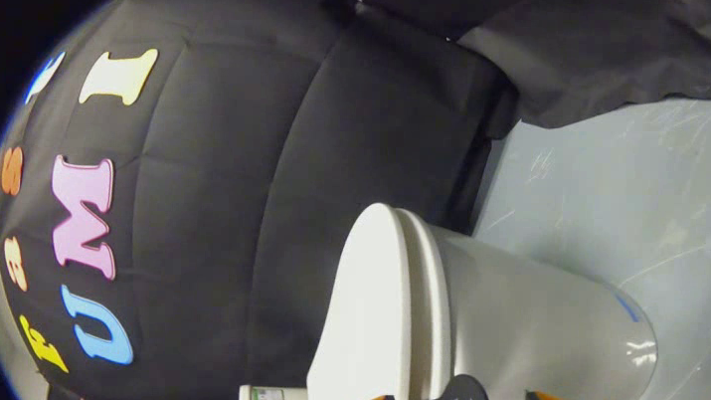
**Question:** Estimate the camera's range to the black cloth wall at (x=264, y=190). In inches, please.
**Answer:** 32.8 inches, roughly.

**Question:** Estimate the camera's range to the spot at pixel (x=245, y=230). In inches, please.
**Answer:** 33.2 inches, roughly.

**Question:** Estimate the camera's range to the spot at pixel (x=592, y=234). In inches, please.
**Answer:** 12.4 inches, roughly.

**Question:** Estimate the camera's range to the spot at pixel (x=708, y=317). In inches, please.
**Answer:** 4.7 inches, roughly.

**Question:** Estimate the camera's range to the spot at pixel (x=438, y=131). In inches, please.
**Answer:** 34.8 inches, roughly.

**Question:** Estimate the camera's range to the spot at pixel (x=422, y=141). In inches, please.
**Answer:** 34.7 inches, roughly.

